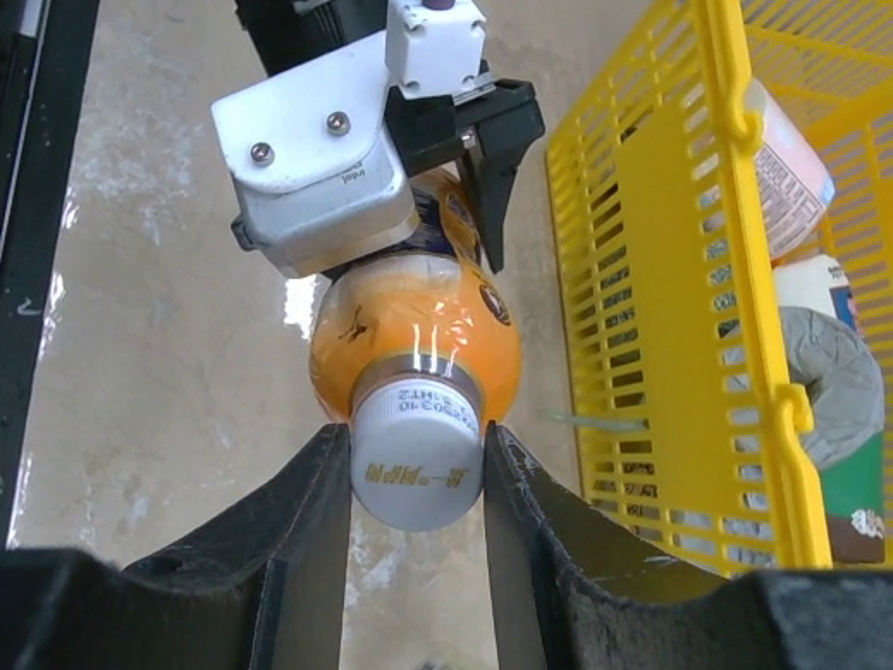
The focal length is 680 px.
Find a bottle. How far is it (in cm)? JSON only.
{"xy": [417, 347], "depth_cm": 16.5}
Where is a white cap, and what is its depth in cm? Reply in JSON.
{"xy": [417, 450], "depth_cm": 13.8}
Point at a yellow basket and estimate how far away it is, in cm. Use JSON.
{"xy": [845, 21], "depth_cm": 47.8}
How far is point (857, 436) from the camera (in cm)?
41.3
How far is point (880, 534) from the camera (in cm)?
51.5
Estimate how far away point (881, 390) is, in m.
0.415
